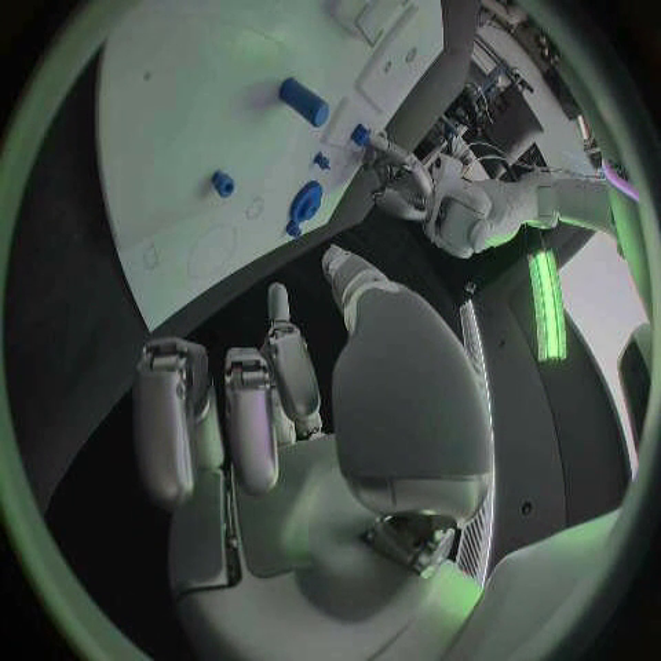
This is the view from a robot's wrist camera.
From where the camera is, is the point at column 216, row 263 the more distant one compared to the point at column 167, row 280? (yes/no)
yes
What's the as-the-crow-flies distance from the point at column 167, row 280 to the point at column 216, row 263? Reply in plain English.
It's about 66 millimetres.
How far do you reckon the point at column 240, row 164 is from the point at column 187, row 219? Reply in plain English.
~57 millimetres
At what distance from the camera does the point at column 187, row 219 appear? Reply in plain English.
Somewhere near 116 millimetres.
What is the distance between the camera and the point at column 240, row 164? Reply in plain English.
123 millimetres or so.
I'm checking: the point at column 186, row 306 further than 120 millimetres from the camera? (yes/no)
yes
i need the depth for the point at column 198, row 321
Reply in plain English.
About 250 millimetres.
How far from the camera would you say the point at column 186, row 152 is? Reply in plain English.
About 75 millimetres.
